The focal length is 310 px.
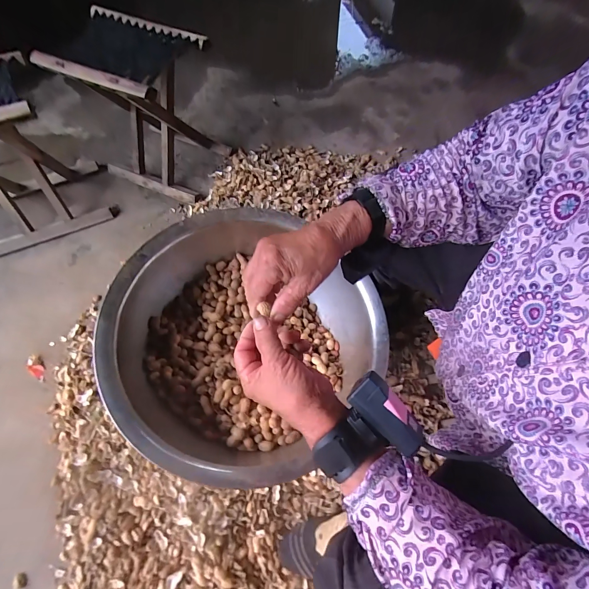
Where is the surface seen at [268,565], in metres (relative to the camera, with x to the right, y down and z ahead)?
(-0.048, 0.493, 0.569)

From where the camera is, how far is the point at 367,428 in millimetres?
272

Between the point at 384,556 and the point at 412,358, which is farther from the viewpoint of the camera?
the point at 412,358

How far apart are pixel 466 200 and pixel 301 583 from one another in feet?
2.264

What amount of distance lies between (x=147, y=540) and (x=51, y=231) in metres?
0.790

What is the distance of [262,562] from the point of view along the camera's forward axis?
1.867 feet

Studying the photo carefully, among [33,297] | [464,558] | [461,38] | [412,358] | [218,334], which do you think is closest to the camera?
[464,558]

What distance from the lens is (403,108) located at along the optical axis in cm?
101.6

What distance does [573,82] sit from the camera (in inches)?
9.22

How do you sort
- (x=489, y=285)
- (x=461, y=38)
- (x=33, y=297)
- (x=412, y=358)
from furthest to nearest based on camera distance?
(x=461, y=38) > (x=33, y=297) > (x=412, y=358) > (x=489, y=285)

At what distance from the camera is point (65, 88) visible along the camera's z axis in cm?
109.6

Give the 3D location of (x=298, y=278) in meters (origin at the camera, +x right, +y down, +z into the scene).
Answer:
(0.004, -0.016, 0.310)

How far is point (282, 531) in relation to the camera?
0.590 m

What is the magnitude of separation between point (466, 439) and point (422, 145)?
0.870 metres

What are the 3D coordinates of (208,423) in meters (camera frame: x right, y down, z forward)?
(-0.145, 0.218, 0.529)

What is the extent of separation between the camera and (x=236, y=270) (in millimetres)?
653

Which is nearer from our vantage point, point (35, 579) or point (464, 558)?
point (464, 558)

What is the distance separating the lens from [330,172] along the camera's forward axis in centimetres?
85.0

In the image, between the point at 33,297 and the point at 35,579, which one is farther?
the point at 33,297

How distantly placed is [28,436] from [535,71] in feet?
5.651

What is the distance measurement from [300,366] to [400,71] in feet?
3.664

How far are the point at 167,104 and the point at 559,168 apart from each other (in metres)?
1.088

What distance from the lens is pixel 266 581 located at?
1.849 ft
